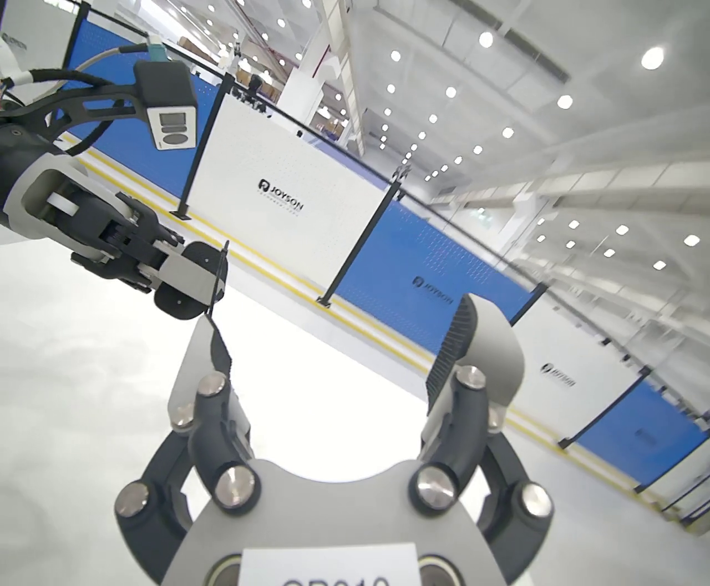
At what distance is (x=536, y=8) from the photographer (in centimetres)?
265.8

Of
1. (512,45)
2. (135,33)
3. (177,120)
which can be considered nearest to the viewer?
(177,120)

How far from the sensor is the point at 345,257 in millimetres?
1797

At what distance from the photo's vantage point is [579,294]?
498.1 cm

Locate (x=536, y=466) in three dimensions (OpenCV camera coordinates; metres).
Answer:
(1.451, 1.350, 2.000)

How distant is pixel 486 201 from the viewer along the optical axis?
5.84 m

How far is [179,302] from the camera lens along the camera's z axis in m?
0.19

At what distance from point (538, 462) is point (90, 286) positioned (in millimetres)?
2882

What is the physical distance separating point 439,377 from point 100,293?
1.686 ft

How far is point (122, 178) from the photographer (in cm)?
186.6

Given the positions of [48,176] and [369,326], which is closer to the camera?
[48,176]

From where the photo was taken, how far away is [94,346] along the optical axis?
0.33 metres

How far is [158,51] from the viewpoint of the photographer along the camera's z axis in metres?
0.16

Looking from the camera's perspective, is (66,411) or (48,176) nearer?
(48,176)

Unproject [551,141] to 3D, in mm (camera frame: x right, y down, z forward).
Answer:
(3396, -2477, 4271)

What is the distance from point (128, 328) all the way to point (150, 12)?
6.06 m

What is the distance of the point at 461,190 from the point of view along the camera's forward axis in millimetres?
6606

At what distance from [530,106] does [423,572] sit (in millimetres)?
5613

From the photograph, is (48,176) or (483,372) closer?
(483,372)

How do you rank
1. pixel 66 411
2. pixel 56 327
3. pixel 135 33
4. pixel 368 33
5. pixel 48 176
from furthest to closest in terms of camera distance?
pixel 368 33 → pixel 135 33 → pixel 56 327 → pixel 66 411 → pixel 48 176

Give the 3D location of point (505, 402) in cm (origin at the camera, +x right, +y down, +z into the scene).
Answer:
(4.5, 3.2, 7.6)

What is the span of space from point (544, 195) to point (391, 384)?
5.67m

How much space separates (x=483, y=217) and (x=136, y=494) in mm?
6721
